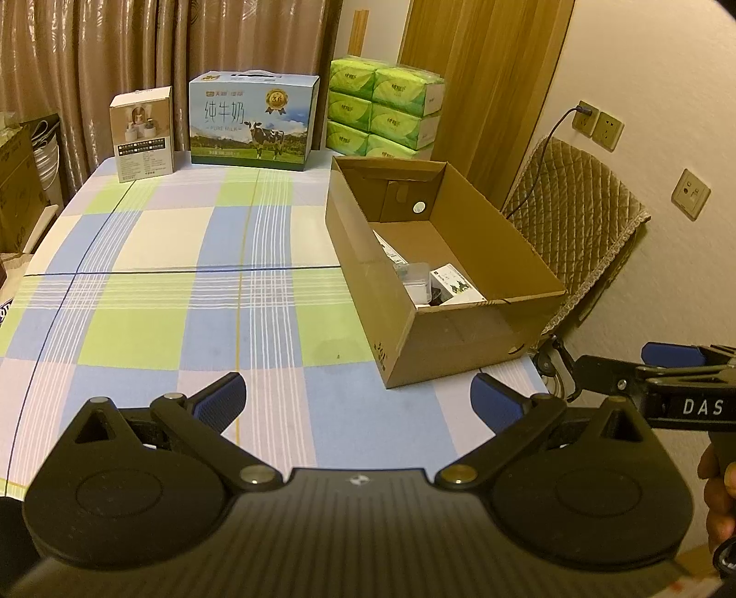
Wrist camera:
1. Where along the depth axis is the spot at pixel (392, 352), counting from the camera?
Approximately 34.3 centimetres
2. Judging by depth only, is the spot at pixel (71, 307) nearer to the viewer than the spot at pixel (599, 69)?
Yes
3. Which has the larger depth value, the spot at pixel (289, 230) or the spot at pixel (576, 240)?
The spot at pixel (576, 240)
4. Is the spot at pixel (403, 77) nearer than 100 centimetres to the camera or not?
Yes
